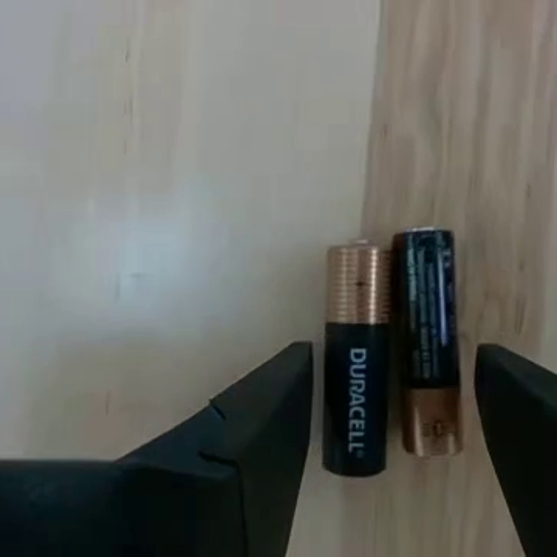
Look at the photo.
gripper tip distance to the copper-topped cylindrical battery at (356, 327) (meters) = 0.016
